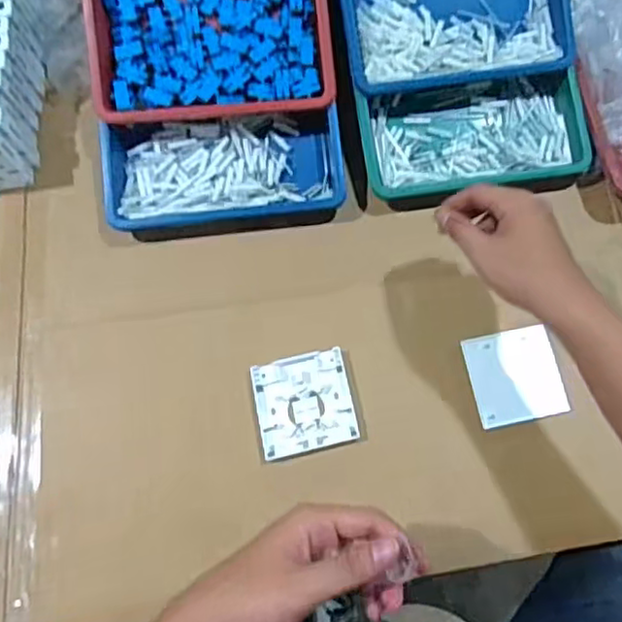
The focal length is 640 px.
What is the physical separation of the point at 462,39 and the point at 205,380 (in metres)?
0.44

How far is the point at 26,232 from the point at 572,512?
59.7 cm

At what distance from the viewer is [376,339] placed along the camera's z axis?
0.63 m

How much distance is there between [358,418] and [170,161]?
0.33 metres

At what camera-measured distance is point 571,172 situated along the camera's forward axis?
2.133 ft

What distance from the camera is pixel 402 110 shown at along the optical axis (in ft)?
2.18

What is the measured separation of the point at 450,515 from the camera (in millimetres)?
589

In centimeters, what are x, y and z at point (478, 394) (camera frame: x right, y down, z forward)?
(16.2, 7.9, 60.6)

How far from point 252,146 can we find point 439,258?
8.99 inches

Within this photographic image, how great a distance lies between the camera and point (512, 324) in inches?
24.32

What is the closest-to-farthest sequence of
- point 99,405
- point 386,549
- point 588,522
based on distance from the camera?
point 386,549 → point 588,522 → point 99,405

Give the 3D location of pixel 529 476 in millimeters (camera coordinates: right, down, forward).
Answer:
(200, 151, 578)

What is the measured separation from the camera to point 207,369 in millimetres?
631

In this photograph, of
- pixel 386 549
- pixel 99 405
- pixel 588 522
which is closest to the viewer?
pixel 386 549

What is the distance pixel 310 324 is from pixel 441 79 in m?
0.29

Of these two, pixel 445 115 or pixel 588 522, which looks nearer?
pixel 588 522

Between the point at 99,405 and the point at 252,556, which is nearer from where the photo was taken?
the point at 252,556

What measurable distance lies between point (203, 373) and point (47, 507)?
0.563 ft

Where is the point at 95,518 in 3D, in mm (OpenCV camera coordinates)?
(-185, 179, 602)

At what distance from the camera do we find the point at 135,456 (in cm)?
61.4

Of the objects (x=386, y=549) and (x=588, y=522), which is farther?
(x=588, y=522)

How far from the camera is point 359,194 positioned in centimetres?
66.2

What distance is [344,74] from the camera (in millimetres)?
635
